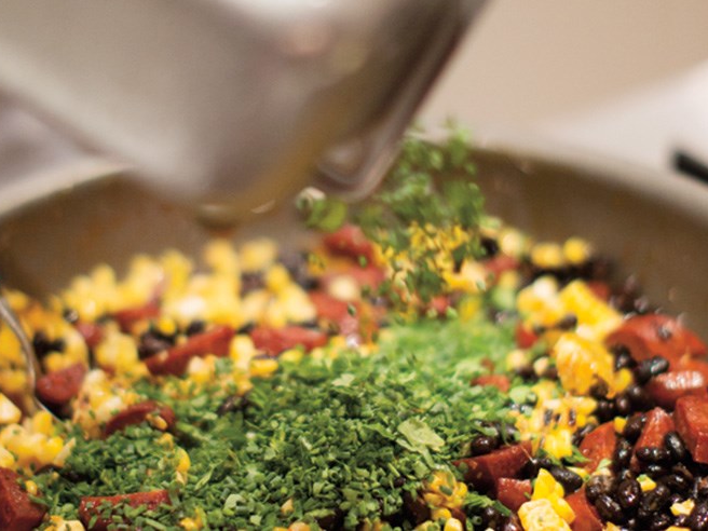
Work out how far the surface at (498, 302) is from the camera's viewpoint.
about 55.0 centimeters
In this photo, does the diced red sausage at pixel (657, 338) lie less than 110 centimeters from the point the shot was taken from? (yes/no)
yes
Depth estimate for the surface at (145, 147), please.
about 34.6 centimeters
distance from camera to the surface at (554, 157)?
about 55.7 centimeters
